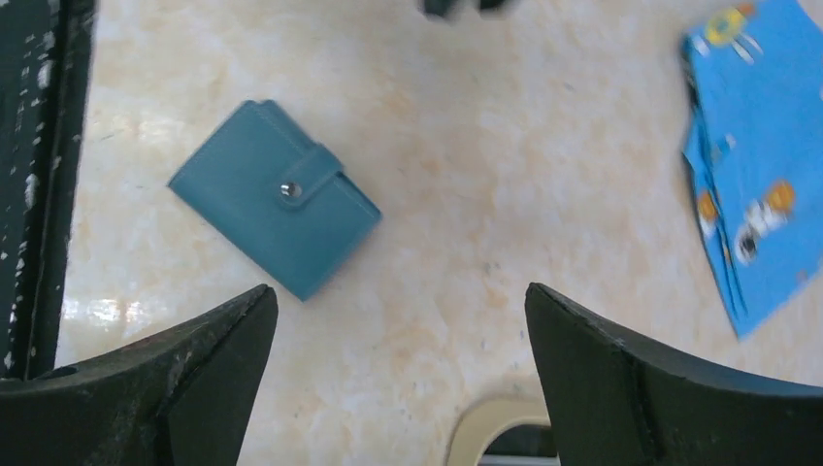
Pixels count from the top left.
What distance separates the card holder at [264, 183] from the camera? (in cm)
Depth: 24.3 cm.

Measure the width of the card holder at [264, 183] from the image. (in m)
roughly 0.104 m

